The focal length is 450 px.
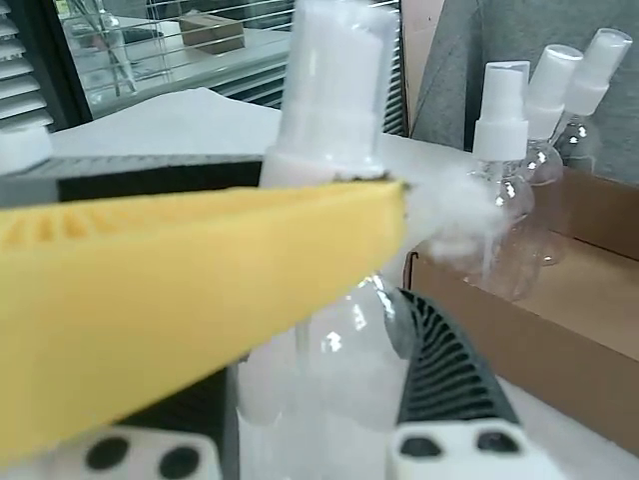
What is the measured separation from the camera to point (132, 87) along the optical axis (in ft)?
2.472

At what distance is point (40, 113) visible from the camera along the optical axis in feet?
2.016

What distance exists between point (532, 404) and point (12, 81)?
27.19 inches

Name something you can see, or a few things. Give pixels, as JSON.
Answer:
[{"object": "small clear plastic bottle", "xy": [344, 329]}]

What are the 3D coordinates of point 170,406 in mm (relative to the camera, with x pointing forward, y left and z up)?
(86, 30, -32)

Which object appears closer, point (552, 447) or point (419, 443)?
point (419, 443)

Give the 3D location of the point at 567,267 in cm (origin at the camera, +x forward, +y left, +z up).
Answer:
(31.9, -16.8, -1.9)

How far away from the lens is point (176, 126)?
569 millimetres

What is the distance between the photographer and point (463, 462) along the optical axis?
0.072m

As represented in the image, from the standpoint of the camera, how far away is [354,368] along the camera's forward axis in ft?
0.331

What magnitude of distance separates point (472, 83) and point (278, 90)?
611 mm

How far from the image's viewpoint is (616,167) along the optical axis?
15.19 inches

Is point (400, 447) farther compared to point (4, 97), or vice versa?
point (4, 97)

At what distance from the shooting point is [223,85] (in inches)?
35.30

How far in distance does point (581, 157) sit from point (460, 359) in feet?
1.229

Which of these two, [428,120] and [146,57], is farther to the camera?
[146,57]

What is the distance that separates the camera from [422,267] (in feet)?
0.826

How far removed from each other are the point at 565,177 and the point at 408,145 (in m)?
0.213
